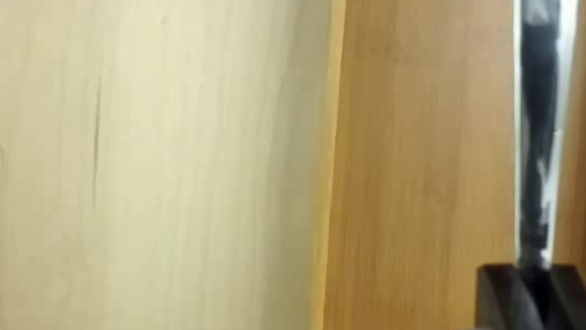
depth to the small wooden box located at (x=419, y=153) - 407mm
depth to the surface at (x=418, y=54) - 408mm
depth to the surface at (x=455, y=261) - 404mm
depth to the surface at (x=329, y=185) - 353mm
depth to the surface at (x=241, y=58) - 422mm
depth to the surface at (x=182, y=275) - 421mm
